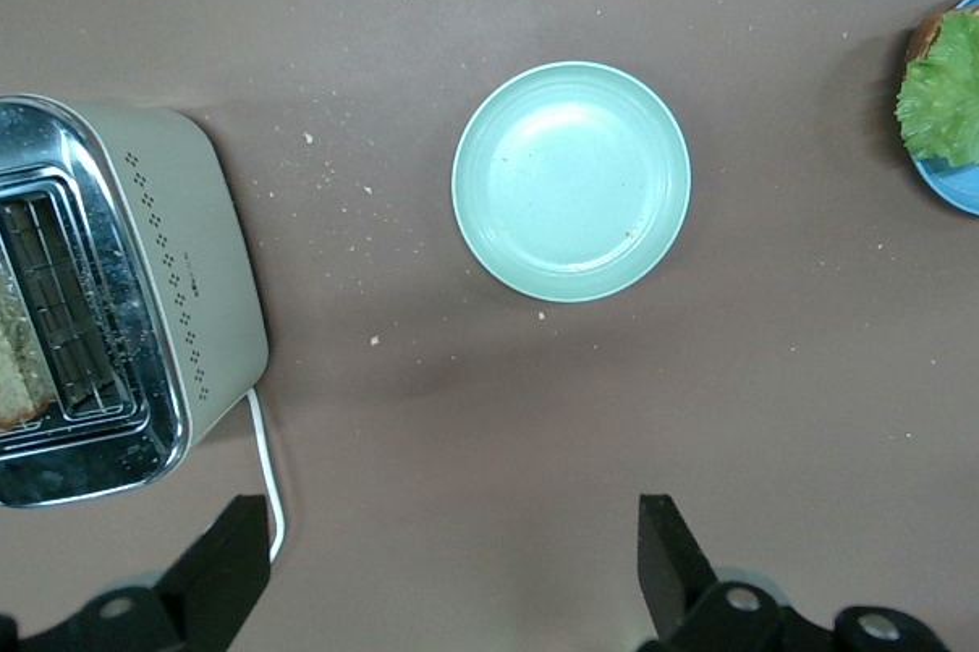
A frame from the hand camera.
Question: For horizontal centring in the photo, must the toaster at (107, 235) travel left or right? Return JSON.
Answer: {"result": "right"}

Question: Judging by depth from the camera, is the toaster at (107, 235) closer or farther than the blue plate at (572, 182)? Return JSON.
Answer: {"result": "closer"}

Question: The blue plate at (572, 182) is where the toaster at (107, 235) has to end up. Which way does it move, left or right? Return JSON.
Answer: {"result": "right"}

